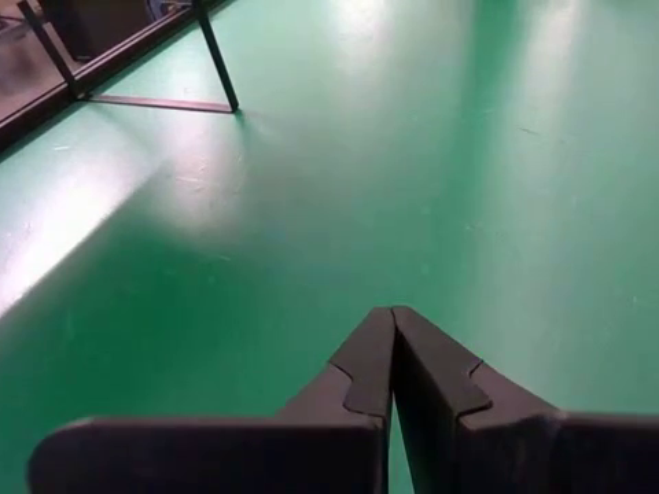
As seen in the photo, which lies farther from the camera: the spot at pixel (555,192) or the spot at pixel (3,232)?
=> the spot at pixel (3,232)
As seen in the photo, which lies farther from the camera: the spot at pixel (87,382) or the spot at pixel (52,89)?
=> the spot at pixel (52,89)
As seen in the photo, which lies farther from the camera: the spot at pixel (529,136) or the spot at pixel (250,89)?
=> the spot at pixel (250,89)
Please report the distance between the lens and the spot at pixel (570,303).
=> about 0.205 m
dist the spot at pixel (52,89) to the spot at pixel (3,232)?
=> about 0.212 m
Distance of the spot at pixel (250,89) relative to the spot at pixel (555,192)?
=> about 0.297 m
